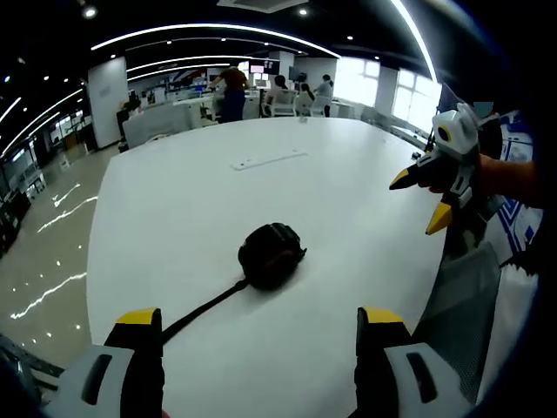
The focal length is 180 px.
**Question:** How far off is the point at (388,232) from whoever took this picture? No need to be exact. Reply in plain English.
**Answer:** The point at (388,232) appears at a camera distance of 36 cm.

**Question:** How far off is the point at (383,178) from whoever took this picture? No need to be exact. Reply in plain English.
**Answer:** The point at (383,178) appears at a camera distance of 57 cm.

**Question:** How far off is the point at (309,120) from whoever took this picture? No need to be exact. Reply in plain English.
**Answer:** The point at (309,120) appears at a camera distance of 117 cm.

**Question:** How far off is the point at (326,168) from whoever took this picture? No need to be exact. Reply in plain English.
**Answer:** The point at (326,168) appears at a camera distance of 57 cm.

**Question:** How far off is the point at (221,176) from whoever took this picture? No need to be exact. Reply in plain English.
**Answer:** The point at (221,176) appears at a camera distance of 49 cm.

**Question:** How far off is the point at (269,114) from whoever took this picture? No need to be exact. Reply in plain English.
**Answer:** The point at (269,114) appears at a camera distance of 324 cm.

